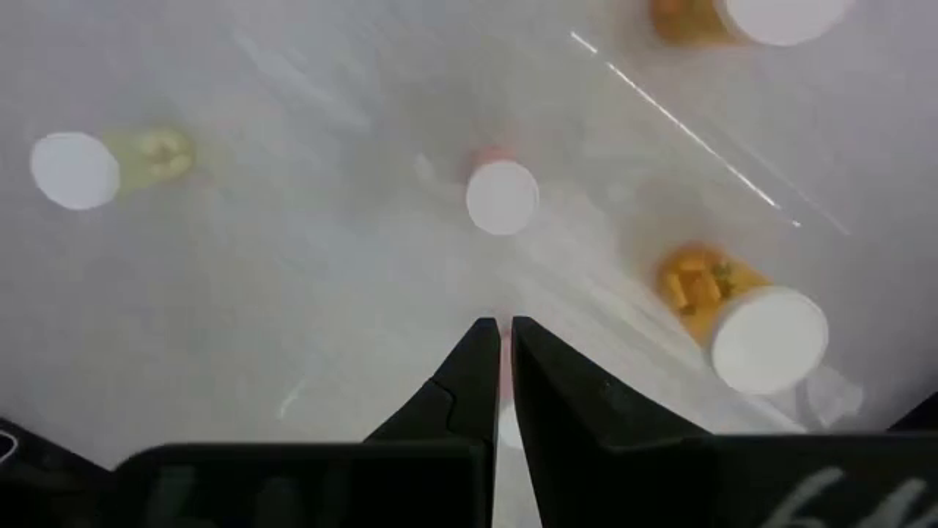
In this frame rotated by 180 degrees, is the pink bottle seen at <501, 194> to the left or right of the larger amber bottle seen at <740, 319>?
Answer: right
Which direction, as seen by the camera, would carry the larger amber bottle seen at <740, 319> toward the pink bottle seen at <501, 194> rather than away from it: left or right?
Answer: left
